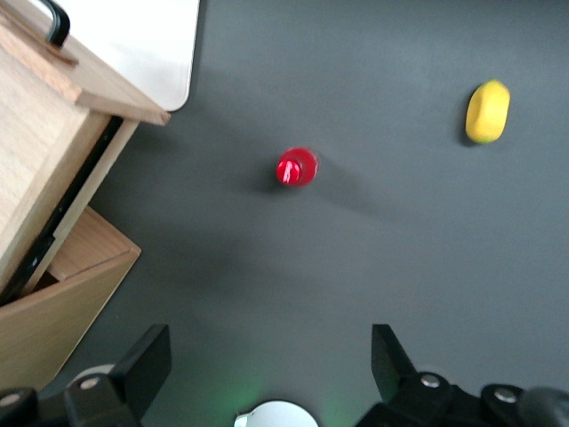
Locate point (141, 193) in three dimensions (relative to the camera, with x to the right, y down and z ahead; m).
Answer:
(-0.265, -0.037, 0.615)

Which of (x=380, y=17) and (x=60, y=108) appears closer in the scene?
(x=60, y=108)

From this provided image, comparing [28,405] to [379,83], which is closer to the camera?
[28,405]

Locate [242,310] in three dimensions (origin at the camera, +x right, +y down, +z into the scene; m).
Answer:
(-0.086, 0.178, 0.632)

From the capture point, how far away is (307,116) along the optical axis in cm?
54.7

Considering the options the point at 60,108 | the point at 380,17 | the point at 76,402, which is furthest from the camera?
the point at 380,17

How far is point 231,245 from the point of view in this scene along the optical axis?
609 mm

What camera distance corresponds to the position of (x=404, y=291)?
580mm

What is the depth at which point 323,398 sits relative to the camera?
2.116 feet

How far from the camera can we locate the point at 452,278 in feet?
1.853

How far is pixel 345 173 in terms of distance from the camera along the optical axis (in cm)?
55.6

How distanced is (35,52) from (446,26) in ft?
1.668

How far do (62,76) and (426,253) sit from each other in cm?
53.0

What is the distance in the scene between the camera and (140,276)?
649 millimetres

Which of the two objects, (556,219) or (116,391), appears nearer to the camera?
(116,391)

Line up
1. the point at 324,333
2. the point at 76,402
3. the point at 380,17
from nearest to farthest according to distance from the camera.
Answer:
the point at 76,402, the point at 380,17, the point at 324,333

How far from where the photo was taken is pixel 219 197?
0.595 m

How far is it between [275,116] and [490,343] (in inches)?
20.75

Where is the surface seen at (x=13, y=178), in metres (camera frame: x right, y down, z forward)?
(-0.263, -0.034, 0.324)

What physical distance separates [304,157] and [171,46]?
31.8 cm

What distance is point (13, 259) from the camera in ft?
1.163

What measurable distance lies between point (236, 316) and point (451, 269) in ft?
1.266

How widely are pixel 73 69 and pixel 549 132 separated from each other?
2.007 feet
